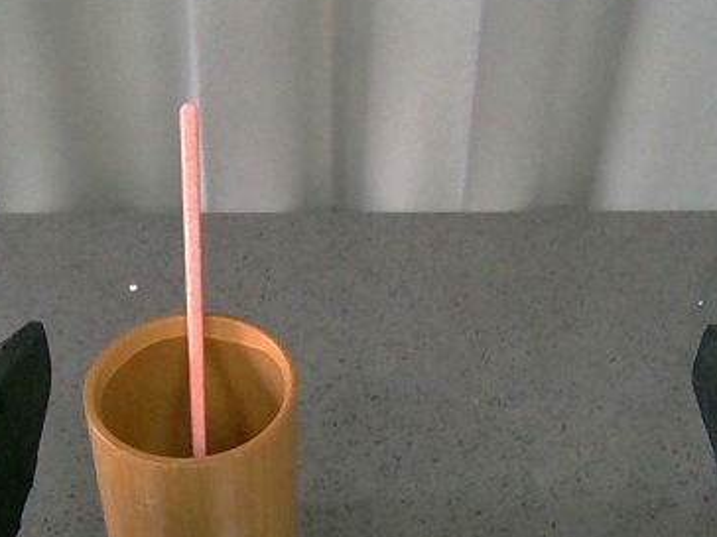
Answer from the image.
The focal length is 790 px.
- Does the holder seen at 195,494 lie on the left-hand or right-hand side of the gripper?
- left
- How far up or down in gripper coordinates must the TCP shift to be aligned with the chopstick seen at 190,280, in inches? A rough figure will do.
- 5 inches down
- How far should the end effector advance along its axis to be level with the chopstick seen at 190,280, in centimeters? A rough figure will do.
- 18 centimeters
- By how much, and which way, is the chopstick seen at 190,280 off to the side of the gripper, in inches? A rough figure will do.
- 2 inches left
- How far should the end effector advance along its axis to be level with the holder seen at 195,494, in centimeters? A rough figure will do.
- 10 centimeters
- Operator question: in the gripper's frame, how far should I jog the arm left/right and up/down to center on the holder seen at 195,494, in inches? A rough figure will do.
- 2 inches left, then 6 inches down
